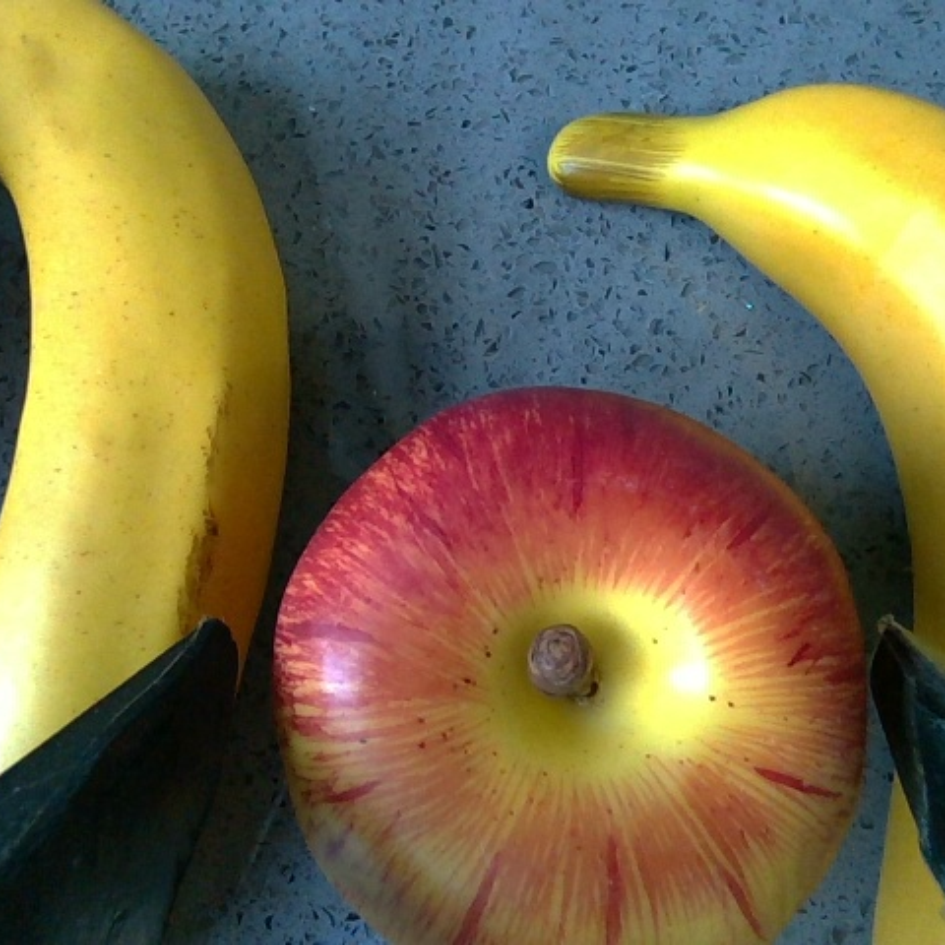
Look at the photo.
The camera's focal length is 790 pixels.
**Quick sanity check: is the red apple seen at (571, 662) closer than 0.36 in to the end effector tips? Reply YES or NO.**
NO

